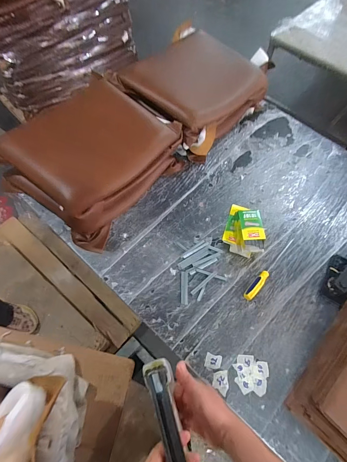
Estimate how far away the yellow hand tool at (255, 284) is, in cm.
88.2
